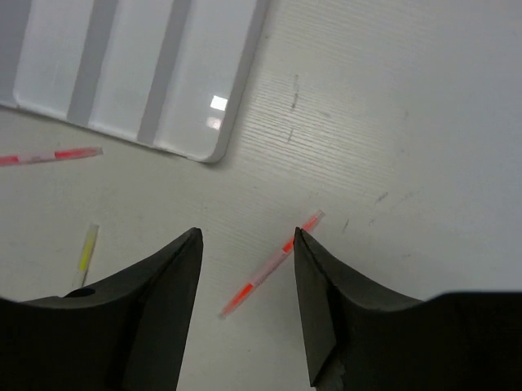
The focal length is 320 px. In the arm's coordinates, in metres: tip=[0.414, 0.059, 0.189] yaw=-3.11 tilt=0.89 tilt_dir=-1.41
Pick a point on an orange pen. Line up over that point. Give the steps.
Orange pen: at (273, 265)
Going straight down, the gripper lands at: (282, 216)
Error right in the image ~ -0.009 m
Error up in the image ~ -0.050 m
Image right, in the arm's axes = (cos(yaw), sin(yaw)) = (cos(-3.11), sin(-3.11)) = (-1.000, -0.032)
Image up, in the arm's axes = (-sin(yaw), cos(yaw)) = (0.032, -1.000)
Move = error right * image right + error up * image up = -0.009 * (-1.000, -0.032) + (-0.050) * (0.032, -1.000) = (0.007, 0.050) m
Target = tip + move = (0.414, 0.059) + (0.007, 0.050) = (0.421, 0.109) m
Length of the move = sqrt(0.007**2 + 0.050**2) = 0.050 m
Lined up before the move (within 0.02 m)? 0.050 >= 0.02, so no
